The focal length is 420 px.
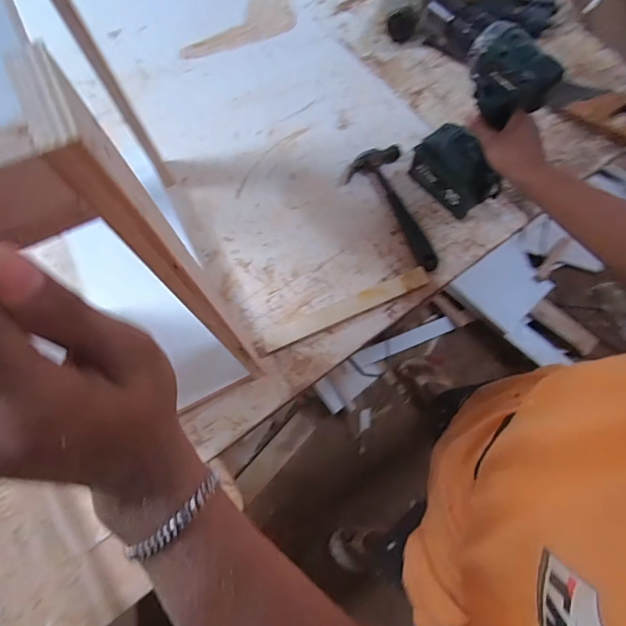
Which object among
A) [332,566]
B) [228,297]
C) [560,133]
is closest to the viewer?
[228,297]

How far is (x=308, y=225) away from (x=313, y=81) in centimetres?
31.5

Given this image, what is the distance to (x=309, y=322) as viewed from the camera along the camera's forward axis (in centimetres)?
65.9

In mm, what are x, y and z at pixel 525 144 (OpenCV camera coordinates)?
(267, -211, 514)

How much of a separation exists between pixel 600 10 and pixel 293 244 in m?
2.259

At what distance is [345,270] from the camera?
689 mm

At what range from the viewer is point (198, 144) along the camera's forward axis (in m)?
0.793

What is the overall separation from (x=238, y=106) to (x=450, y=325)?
95.6cm

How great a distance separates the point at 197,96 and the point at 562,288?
4.395 feet

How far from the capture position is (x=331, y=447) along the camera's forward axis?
4.497ft

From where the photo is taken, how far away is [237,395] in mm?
629

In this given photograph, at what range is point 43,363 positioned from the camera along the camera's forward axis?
156 mm

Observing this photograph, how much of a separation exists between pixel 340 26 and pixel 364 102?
0.749 feet

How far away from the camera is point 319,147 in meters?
0.775

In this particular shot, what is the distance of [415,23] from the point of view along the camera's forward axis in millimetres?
842

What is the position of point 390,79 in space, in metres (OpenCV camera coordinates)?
(0.160, -0.477, 0.846)

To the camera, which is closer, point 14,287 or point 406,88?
point 14,287

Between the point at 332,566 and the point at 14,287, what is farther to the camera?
the point at 332,566

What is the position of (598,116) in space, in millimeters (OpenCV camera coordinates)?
(545, -374, 774)

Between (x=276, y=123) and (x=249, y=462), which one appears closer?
(x=276, y=123)

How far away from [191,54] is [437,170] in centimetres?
56.9

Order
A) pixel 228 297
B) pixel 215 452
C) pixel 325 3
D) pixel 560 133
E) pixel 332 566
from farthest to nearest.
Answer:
pixel 332 566
pixel 325 3
pixel 560 133
pixel 228 297
pixel 215 452

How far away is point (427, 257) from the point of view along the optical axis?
674 millimetres
